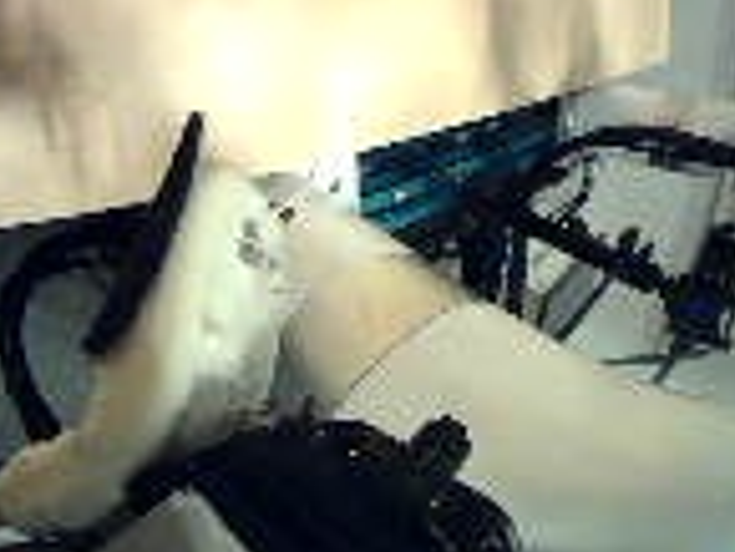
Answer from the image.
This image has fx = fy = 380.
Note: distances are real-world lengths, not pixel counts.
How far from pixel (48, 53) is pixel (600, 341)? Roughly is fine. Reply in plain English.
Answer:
roughly 188 centimetres
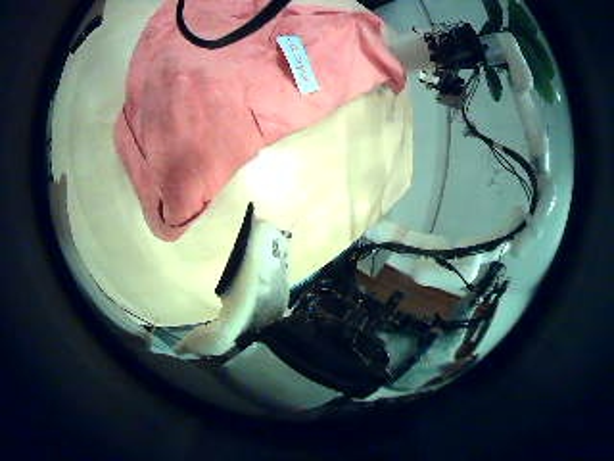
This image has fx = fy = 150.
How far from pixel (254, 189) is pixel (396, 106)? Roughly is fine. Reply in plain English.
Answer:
roughly 53 centimetres
